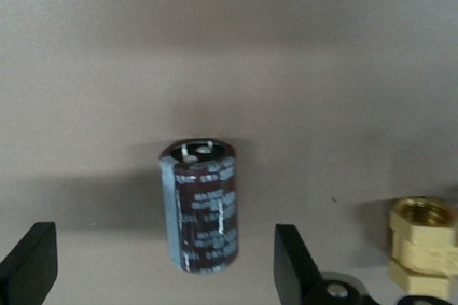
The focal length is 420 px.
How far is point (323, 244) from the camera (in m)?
0.193
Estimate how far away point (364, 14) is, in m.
0.167
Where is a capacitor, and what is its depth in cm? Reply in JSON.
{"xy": [202, 205], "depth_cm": 15.9}
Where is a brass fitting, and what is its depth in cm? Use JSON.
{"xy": [426, 245], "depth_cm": 16.7}
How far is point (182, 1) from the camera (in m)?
0.166
